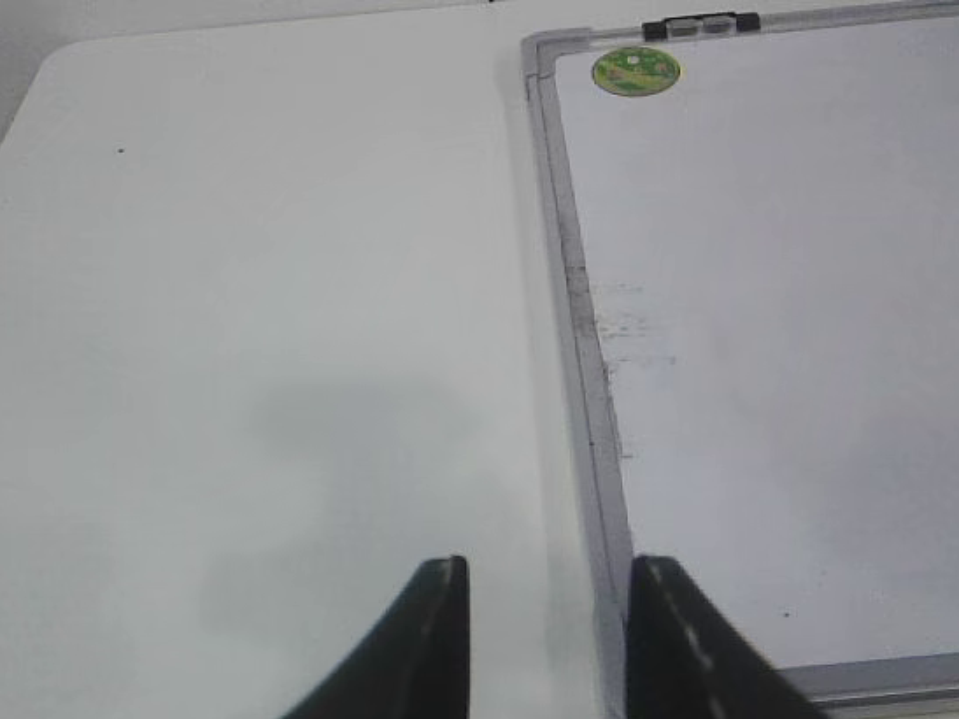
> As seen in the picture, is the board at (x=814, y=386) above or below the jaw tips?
above
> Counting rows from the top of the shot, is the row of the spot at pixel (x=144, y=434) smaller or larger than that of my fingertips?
smaller
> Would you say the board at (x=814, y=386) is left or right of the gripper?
right
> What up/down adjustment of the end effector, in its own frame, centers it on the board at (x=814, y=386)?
2.5in down
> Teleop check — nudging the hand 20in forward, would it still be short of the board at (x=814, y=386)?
no
